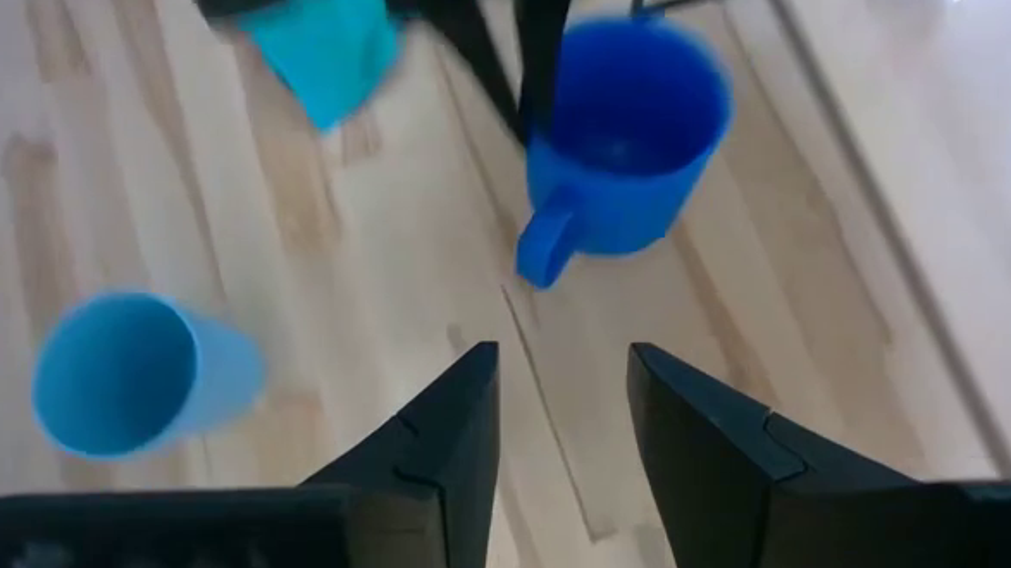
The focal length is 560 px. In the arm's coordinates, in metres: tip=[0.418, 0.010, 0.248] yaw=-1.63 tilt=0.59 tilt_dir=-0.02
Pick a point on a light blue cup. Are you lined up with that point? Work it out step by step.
Light blue cup: pixel (123, 376)
Where the gripper would land: (551, 390)
Gap right in the image ≈ -0.234 m
Gap up in the image ≈ 0.004 m
Image right, in the arm's axes = (cos(yaw), sin(yaw)) = (cos(-1.63), sin(-1.63)) = (-0.059, -0.998)
Image up, in the arm's axes = (-sin(yaw), cos(yaw)) = (0.998, -0.059)
Move = gap right × image right + gap up × image up = -0.234 × (-0.059, -0.998) + 0.004 × (0.998, -0.059) = (0.018, 0.233) m
New position = tip + move = (0.418, 0.010) + (0.018, 0.233) = (0.436, 0.243) m
Distance to move = √(0.018² + 0.233²) = 0.234 m
Lined up (within 0.02 m)? 0.234 ≥ 0.02, so no
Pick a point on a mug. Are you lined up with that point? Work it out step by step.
Mug: pixel (629, 119)
Where the gripper would land: (551, 390)
Gap right in the image ≈ 0.036 m
Gap up in the image ≈ 0.128 m
Image right, in the arm's axes = (cos(yaw), sin(yaw)) = (cos(-1.63), sin(-1.63)) = (-0.059, -0.998)
Image up, in the arm's axes = (-sin(yaw), cos(yaw)) = (0.998, -0.059)
Move = gap right × image right + gap up × image up = 0.036 × (-0.059, -0.998) + 0.128 × (0.998, -0.059) = (0.126, -0.043) m
New position = tip + move = (0.418, 0.010) + (0.126, -0.043) = (0.544, -0.033) m
Distance to move = √(0.126² + (-0.043)²) = 0.133 m
Lined up (within 0.02 m)? 0.133 ≥ 0.02, so no
